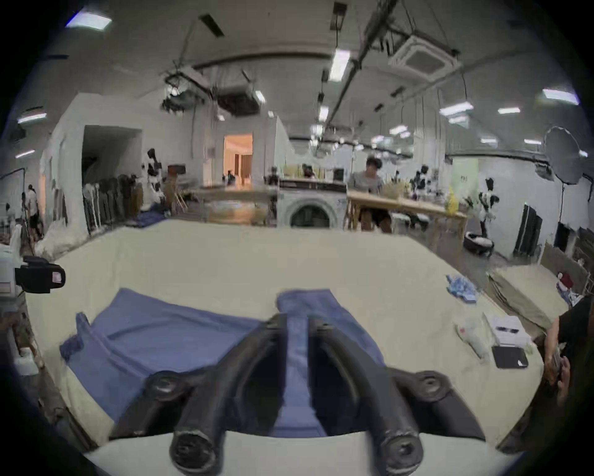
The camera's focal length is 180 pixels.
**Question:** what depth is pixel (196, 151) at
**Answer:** About 497 cm.

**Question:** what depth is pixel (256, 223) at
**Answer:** About 169 cm.

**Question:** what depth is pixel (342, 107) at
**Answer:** About 683 cm.

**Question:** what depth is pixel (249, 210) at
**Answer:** About 213 cm.

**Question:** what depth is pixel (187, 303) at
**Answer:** About 36 cm.

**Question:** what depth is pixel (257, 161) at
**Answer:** About 585 cm.

